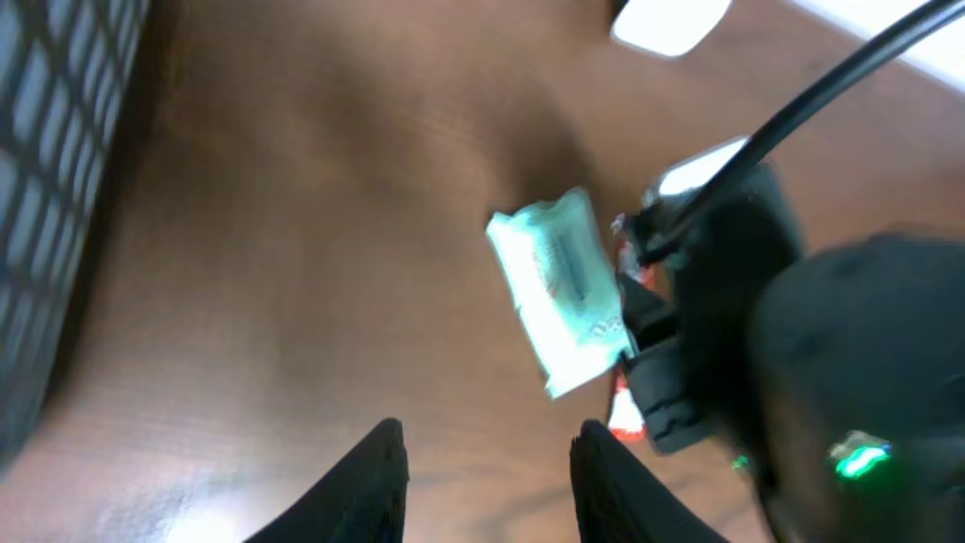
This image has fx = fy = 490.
the wipes pack at (x=545, y=240) width estimate: 80 mm.
the wipes pack at (x=545, y=240) end-to-end length: 139 mm.
